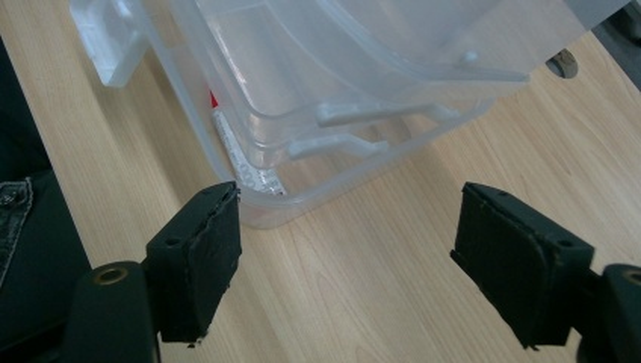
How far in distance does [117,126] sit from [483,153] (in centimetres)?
32.1

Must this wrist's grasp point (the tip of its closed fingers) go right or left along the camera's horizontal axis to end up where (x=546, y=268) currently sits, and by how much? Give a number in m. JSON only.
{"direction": "right", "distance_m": 0.037}

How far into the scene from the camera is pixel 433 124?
1.036 feet

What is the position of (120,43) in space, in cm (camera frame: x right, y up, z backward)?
(-11.9, 8.2, -19.4)

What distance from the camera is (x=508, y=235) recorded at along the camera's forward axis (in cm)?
7.8

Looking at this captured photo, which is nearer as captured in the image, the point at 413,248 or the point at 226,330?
the point at 226,330

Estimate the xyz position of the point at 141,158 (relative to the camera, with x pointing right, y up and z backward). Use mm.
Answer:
(-134, 17, -245)

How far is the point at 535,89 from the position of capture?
0.361m

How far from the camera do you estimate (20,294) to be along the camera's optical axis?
243 mm

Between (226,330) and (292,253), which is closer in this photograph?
(226,330)

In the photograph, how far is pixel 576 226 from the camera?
1.035 ft

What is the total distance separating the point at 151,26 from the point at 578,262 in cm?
21.2

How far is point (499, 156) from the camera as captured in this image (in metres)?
0.321

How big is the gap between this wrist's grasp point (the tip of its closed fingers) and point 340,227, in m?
0.154

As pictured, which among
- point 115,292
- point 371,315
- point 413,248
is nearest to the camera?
point 115,292

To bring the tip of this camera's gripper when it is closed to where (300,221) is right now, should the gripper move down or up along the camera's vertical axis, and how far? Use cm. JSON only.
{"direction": "down", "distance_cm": 2.5}

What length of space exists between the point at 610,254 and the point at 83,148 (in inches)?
18.37

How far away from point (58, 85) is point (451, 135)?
1.096ft

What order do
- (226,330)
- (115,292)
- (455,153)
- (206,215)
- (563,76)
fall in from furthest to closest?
(563,76) > (455,153) > (226,330) > (206,215) > (115,292)

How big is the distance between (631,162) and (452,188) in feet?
0.749

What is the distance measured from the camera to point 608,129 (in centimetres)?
36.5

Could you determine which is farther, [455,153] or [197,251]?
[455,153]

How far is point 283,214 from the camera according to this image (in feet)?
0.813

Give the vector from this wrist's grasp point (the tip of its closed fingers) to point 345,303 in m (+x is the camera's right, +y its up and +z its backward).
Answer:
(0.010, -0.084, -0.132)

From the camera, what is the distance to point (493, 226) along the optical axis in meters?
0.083

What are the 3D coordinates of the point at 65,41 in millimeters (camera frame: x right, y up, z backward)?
(-203, 112, -261)

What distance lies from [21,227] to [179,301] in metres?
0.275
